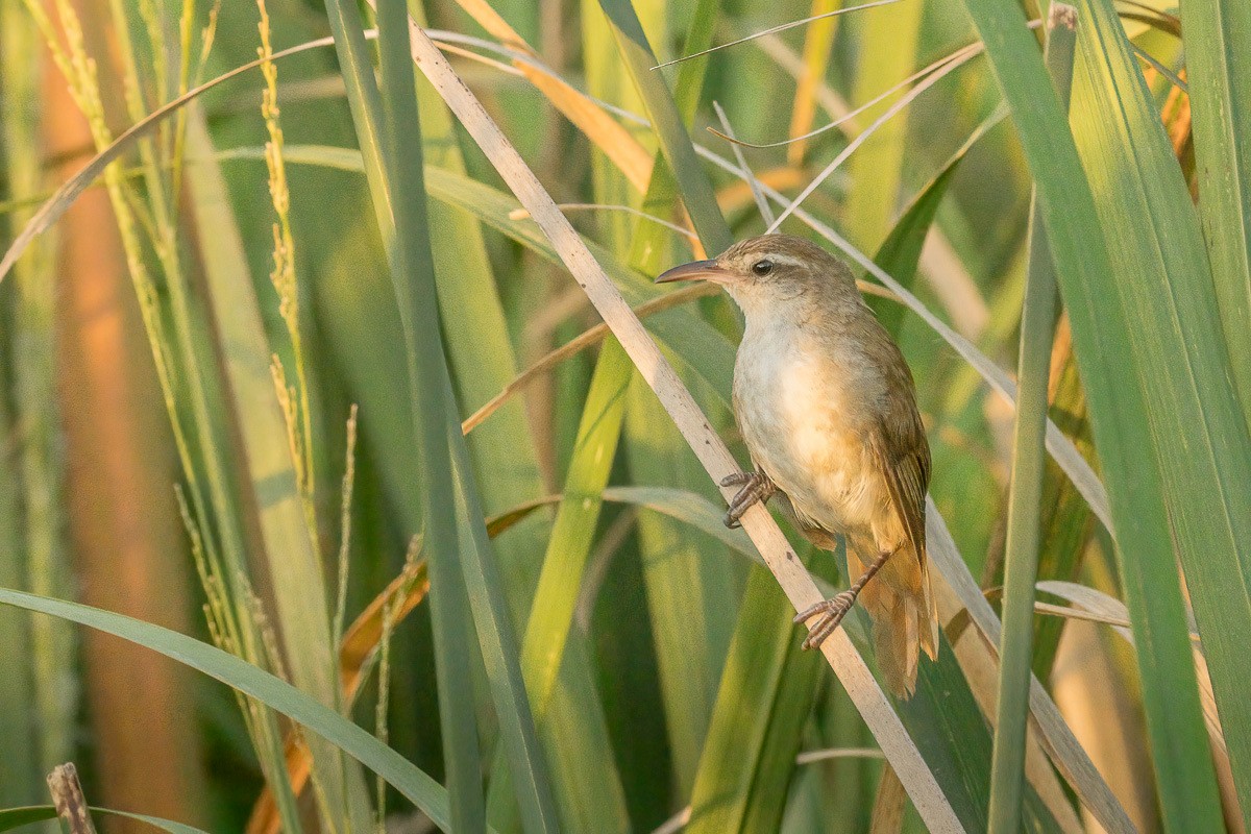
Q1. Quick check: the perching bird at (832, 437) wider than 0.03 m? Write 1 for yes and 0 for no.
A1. 1

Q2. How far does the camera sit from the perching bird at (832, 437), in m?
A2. Maybe 0.547 m.

